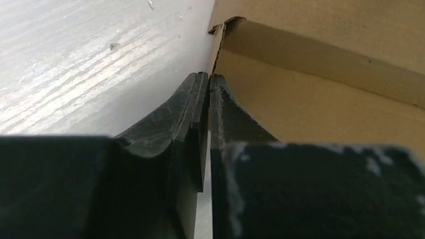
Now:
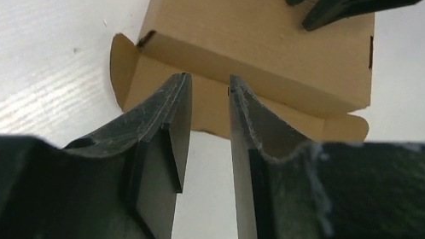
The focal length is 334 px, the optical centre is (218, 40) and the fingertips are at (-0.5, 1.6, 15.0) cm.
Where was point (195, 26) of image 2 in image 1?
[303, 5]
